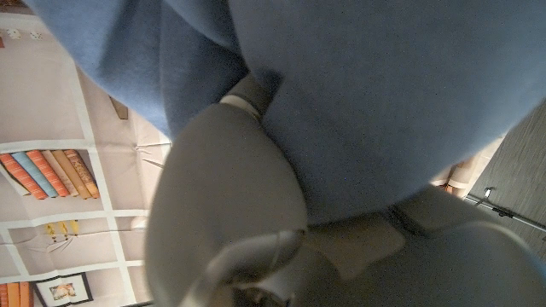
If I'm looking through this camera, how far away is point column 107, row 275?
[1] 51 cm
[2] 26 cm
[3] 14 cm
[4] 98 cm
1
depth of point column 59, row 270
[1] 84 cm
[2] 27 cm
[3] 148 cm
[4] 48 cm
4
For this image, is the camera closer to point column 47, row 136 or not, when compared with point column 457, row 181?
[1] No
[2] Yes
2
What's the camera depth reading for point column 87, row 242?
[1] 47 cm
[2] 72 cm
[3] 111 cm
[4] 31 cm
1
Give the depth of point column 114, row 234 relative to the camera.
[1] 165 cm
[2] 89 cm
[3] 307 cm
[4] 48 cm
4
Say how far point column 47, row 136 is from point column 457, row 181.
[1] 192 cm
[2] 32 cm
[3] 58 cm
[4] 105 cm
4
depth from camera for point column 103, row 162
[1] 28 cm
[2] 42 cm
2
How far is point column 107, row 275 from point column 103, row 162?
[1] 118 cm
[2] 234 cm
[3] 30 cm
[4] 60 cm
3
